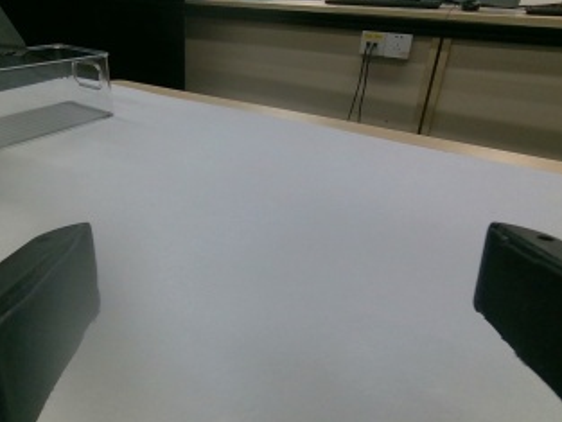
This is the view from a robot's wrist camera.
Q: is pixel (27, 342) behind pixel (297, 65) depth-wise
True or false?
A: False
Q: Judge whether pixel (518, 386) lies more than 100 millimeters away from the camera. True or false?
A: True
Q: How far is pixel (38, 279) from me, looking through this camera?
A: Roughly 64 millimeters
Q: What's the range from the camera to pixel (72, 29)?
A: Roughly 1021 millimeters
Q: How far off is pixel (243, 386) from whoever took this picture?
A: Roughly 163 millimeters
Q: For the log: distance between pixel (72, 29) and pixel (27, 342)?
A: Roughly 1214 millimeters
